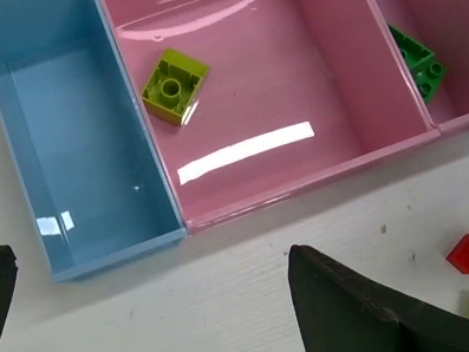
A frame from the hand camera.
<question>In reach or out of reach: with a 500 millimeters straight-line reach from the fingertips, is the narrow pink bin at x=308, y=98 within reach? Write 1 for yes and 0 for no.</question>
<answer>1</answer>
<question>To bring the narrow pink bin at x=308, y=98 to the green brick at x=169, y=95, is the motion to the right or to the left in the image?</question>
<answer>Left</answer>
